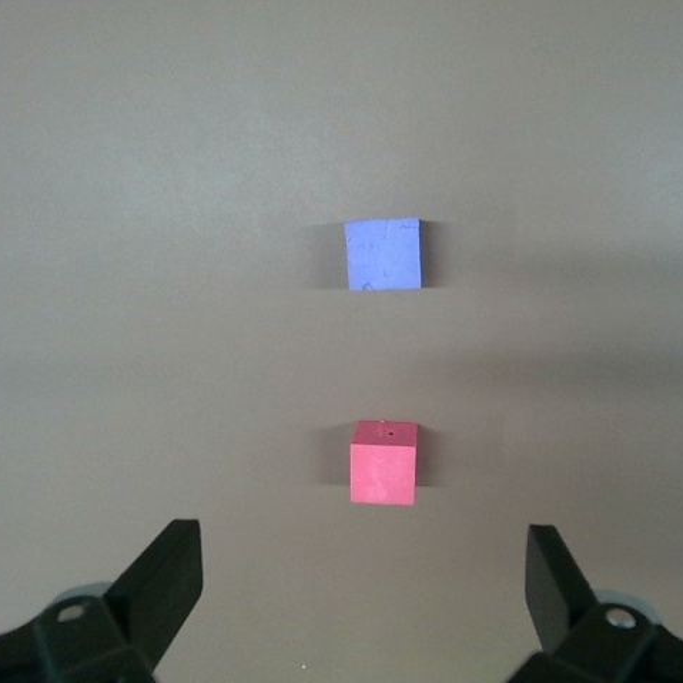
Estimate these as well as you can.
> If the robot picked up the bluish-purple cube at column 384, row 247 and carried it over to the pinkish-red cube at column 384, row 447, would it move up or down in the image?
Down.
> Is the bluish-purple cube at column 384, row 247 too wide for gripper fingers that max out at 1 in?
Yes.
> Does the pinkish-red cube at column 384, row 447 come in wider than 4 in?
No.
